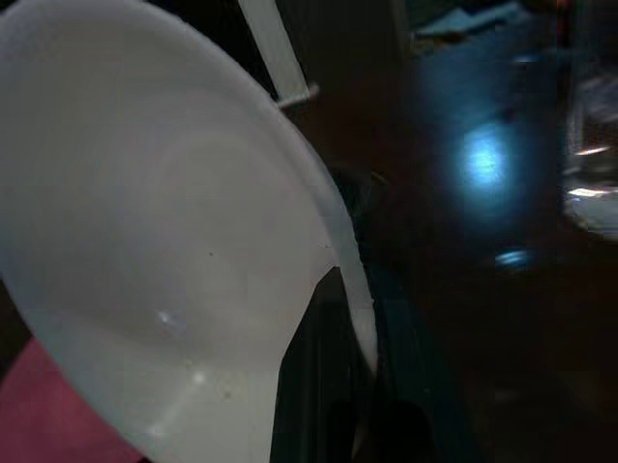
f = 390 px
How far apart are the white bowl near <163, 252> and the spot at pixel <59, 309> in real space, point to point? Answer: ~5.2 centimetres
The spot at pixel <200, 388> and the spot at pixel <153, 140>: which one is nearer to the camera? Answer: The spot at pixel <153, 140>
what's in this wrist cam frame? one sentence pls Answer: A dim close-up of a white bowl beside a dark gripper finger, with a shiny dark surface, a bluish light reflection and part of a clear object on the right.
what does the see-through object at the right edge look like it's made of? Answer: Clear plastic or glass
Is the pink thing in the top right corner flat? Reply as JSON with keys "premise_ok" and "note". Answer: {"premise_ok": false, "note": "The pink thing is in the bottom left corner, not the top right."}
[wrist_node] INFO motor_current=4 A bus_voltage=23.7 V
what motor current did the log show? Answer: The log shows a motor current of 4 A.
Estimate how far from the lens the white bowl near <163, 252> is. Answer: ~14.4 centimetres
